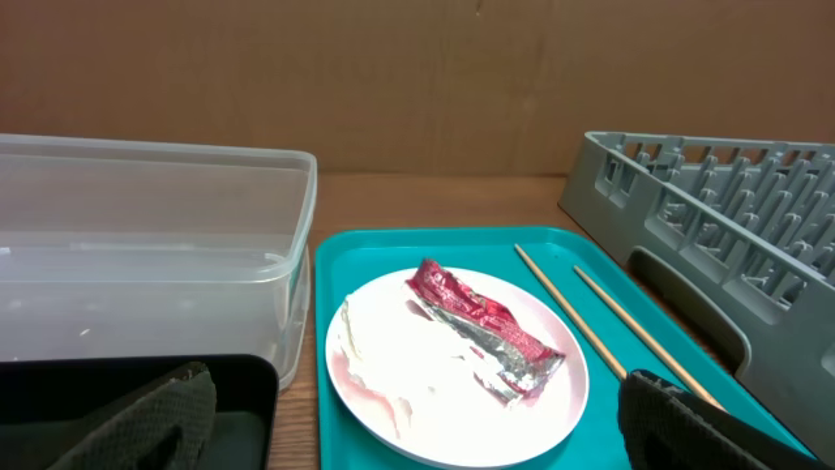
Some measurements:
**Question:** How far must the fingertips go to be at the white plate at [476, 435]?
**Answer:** 0.194 m

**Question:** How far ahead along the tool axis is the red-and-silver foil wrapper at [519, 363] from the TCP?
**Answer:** 0.150 m

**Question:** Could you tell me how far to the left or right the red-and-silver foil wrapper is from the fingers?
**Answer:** Right by 0.069 m

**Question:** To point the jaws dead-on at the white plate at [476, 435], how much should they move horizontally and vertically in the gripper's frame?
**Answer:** Right by 0.037 m, down by 0.155 m

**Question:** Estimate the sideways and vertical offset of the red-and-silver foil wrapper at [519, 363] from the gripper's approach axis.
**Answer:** Right by 0.069 m, down by 0.132 m

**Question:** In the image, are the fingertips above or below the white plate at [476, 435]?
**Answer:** Above

